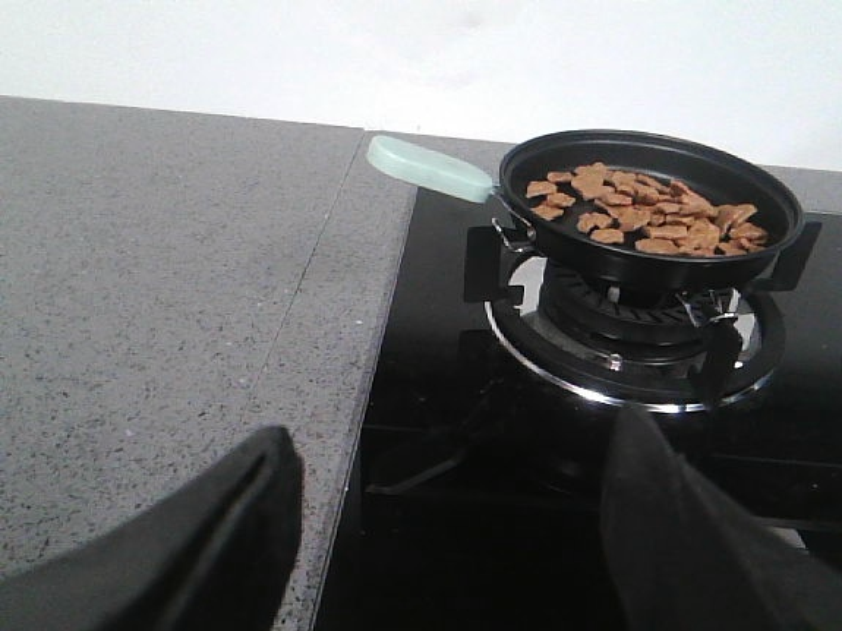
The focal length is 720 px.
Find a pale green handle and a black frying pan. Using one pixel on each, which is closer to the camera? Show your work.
Pale green handle: at (415, 164), depth ≈ 33.3 cm
Black frying pan: at (718, 174), depth ≈ 44.8 cm
Compare the depths: 33.3 < 44.8
Closer: pale green handle
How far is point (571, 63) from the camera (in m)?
0.624
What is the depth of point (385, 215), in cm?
53.7
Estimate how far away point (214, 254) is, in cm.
47.4
